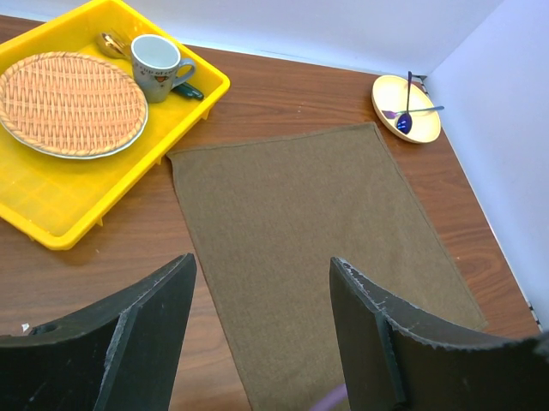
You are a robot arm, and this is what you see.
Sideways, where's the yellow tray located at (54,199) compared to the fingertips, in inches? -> It comes to 11.2 in left.
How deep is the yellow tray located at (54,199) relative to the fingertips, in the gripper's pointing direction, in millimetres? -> 217 mm forward.
